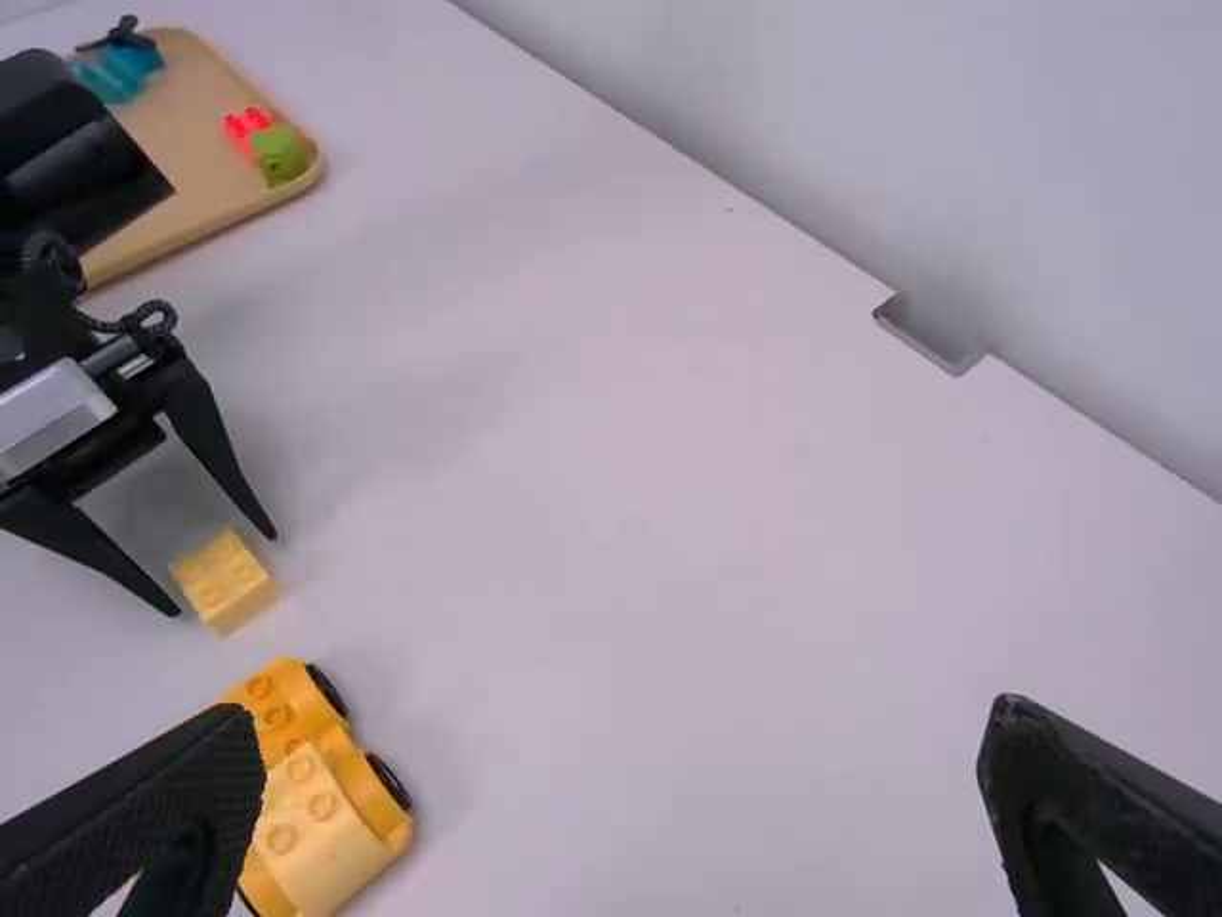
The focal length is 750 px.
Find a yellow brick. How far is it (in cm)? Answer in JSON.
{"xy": [222, 577], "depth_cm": 33.4}
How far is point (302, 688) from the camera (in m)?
0.300
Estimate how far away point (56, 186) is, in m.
0.302
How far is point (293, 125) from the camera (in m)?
0.509
